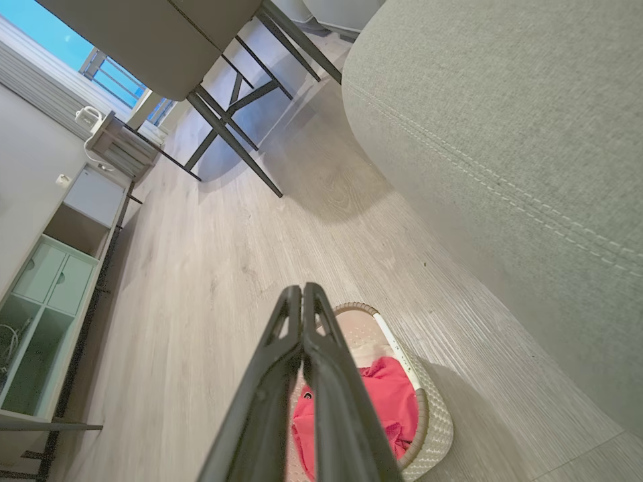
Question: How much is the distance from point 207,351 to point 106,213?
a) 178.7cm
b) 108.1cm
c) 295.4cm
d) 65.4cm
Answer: a) 178.7cm

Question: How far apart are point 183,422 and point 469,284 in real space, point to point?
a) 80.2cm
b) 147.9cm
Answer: a) 80.2cm

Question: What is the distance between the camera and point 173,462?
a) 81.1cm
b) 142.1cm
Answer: a) 81.1cm

